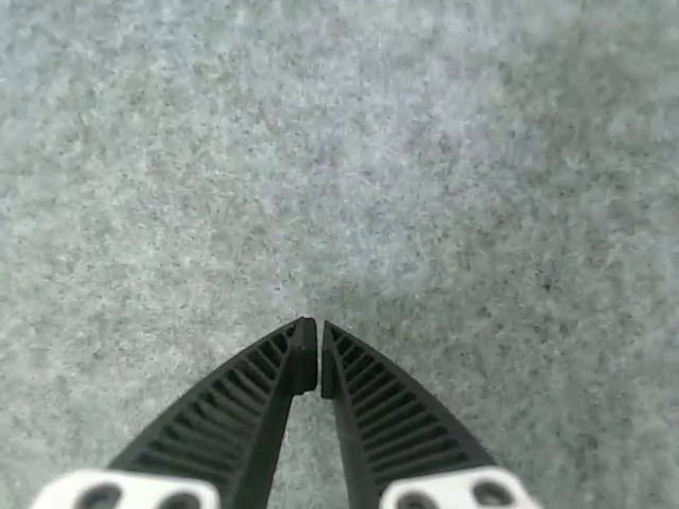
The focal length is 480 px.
The distance from the camera to the spot at pixel (172, 186) is 14.2 centimeters.
Between the spot at pixel (260, 358) and the spot at pixel (328, 275), the nearer to the camera turns out to be the spot at pixel (260, 358).
The distance from the camera to the spot at pixel (108, 141) is 14.4 centimeters.
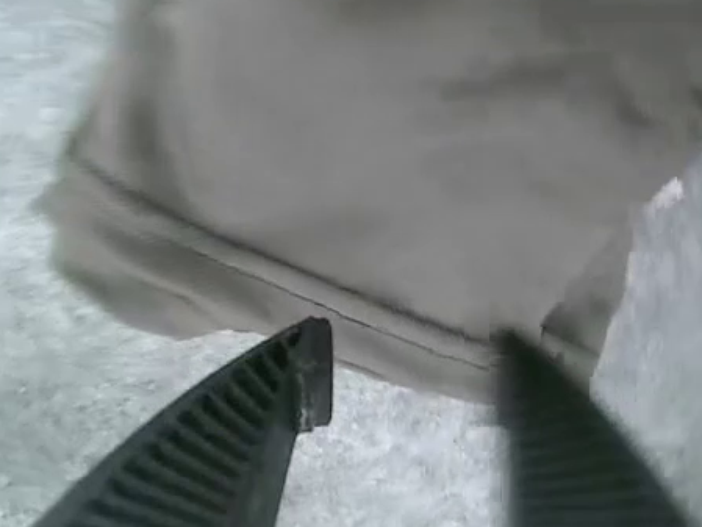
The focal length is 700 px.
The distance from the camera to the spot at pixel (316, 74) is 19.7 centimeters.
Between the spot at pixel (155, 257) and the spot at pixel (488, 523), the nearer to the camera turns out to be the spot at pixel (155, 257).
The distance from the camera to the spot at pixel (613, 139) is 19.8 centimeters.
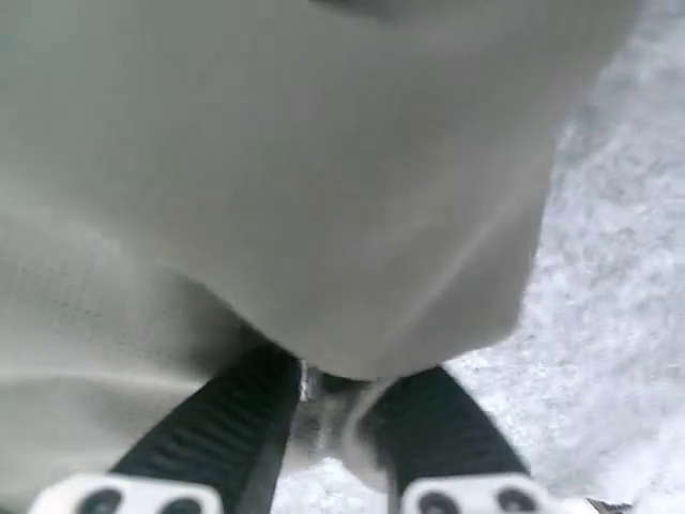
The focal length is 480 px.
The distance from the camera to the spot at pixel (432, 421) is 9.3 centimeters.
The distance from the camera to the spot at pixel (137, 458) is 8.1 centimeters.
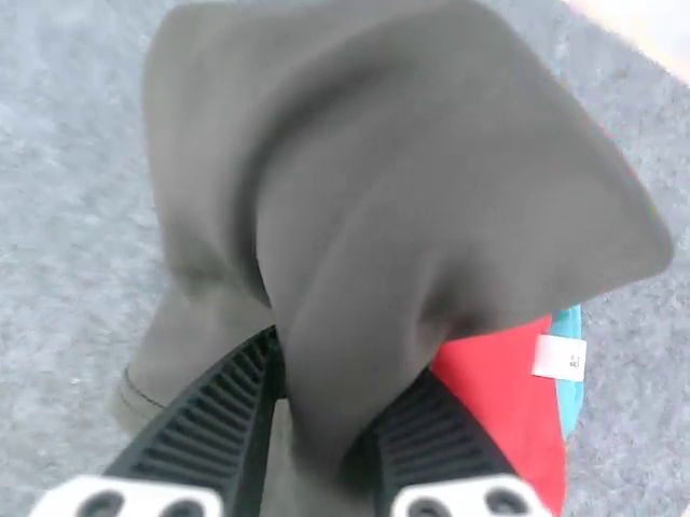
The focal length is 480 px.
The distance from the camera to the spot at pixel (15, 302) is 25.0 centimeters.
The distance from the camera to the spot at pixel (628, 347) is 25.9 centimeters.
